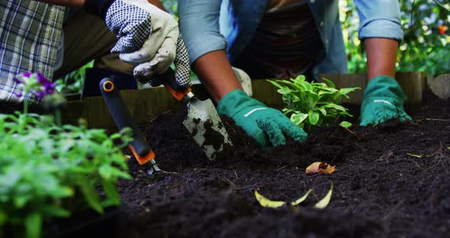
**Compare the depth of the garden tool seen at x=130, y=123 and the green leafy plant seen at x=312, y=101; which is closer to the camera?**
the garden tool

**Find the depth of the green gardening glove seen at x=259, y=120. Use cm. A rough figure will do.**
~118 centimetres

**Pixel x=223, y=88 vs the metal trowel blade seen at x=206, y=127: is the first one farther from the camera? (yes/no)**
yes

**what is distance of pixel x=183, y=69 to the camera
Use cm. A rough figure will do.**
~109 centimetres

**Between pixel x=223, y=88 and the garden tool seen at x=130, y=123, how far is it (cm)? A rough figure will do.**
~34 centimetres

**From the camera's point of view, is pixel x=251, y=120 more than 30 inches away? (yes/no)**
yes

